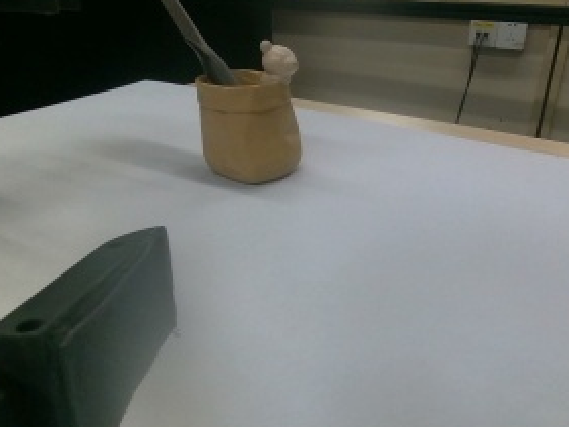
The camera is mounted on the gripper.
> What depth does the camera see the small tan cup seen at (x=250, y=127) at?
346 mm.
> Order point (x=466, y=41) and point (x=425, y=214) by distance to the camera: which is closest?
Point (x=425, y=214).
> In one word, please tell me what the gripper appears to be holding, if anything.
Nothing
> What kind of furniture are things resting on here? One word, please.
Table
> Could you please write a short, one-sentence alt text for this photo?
A tan cup-like container with a small pale figure on its rim and a grey utensil inside stands on a white tabletop.
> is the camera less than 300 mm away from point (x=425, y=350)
Yes.
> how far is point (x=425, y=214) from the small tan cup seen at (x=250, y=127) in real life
148 mm.
